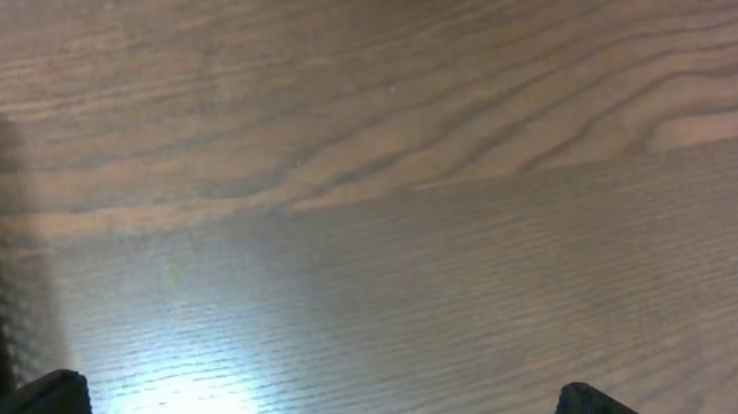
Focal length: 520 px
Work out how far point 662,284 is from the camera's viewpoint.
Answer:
Roughly 33.5 centimetres.
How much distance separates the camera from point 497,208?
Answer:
Roughly 32.0 centimetres.
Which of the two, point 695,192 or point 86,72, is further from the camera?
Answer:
Point 695,192.
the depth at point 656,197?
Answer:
Roughly 33.3 centimetres.
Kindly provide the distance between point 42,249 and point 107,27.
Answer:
Roughly 13.6 centimetres.
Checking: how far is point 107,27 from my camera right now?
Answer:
Roughly 28.7 centimetres.
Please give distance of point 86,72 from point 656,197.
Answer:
Roughly 34.9 centimetres.
